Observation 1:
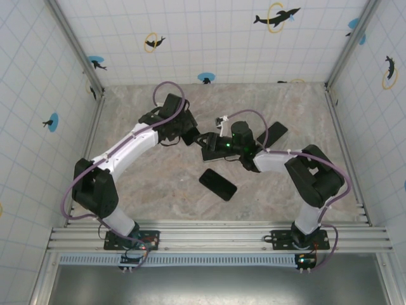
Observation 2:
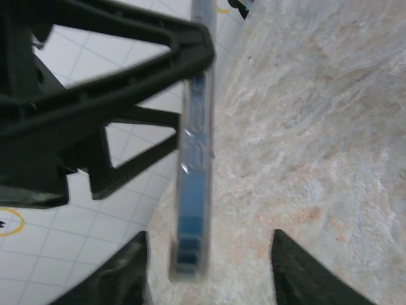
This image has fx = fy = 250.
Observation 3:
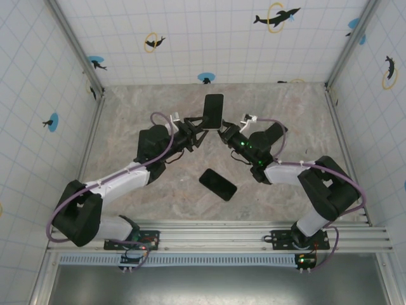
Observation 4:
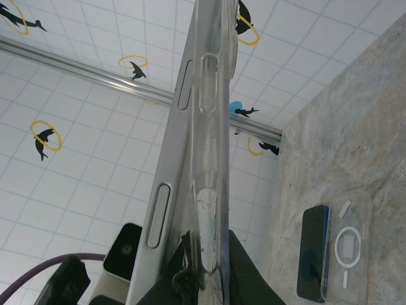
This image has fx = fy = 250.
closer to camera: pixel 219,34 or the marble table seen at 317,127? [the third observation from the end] the marble table seen at 317,127
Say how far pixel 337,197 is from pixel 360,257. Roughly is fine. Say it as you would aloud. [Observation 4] one hundred five millimetres
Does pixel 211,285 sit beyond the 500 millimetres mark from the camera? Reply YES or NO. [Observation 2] NO
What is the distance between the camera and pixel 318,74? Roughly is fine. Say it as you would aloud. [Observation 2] three hundred five millimetres
